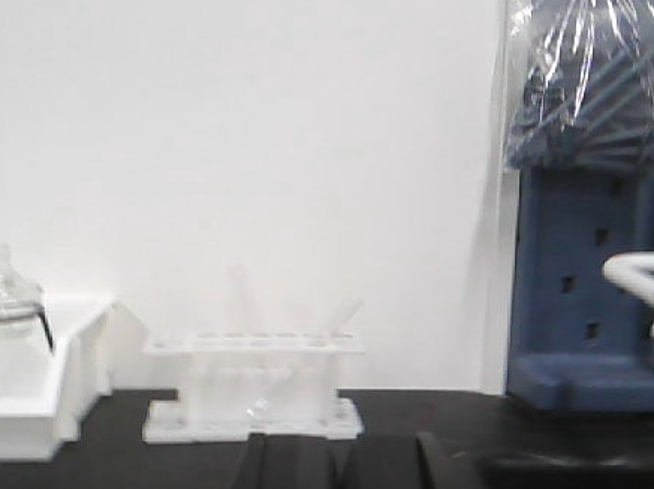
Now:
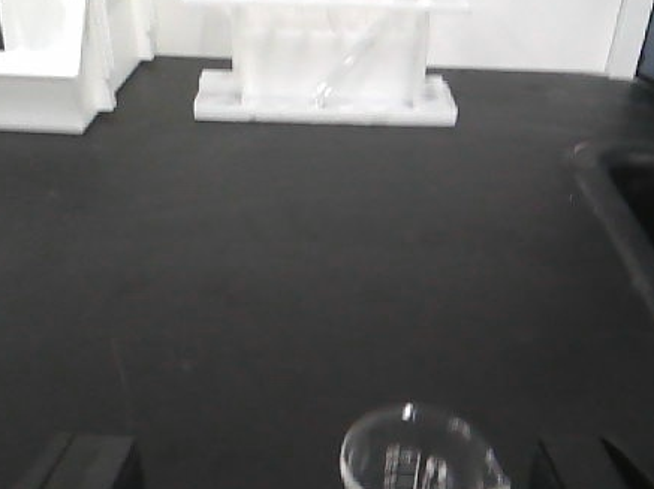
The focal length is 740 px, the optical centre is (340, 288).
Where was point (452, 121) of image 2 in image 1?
[359, 435]
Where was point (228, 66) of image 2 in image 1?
[174, 397]
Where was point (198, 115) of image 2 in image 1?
[148, 440]
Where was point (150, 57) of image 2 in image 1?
[108, 392]
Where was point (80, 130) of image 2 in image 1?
[48, 458]
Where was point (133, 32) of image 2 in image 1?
[97, 373]
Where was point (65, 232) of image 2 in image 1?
out of view
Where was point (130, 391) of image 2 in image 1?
out of view
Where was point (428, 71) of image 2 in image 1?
[340, 393]
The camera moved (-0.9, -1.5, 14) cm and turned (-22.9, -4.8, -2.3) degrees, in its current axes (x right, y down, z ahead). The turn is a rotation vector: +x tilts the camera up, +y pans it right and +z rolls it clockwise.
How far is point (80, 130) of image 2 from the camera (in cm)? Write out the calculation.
Same point in image 1: (48, 458)
Lens distortion: small
Corrected for the turn = (48, 458) rotated by (22.9, 4.8, 2.3) degrees = (120, 147)
Shift in x = 120 - 80 = 40 px
Pixels from centre = 120 - 340 = -220 px
Depth = (focal length × move right - pixels from centre × move ahead) / shift = (740 × (-0.9) - (-220) × 14) / 40 = (-666 - (-3080)) / 40 = 2414 / 40 = 60.4 cm
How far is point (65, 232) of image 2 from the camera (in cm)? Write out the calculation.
Same point in image 1: out of view, so can't triangulate
Depth ≈ 46.9 cm
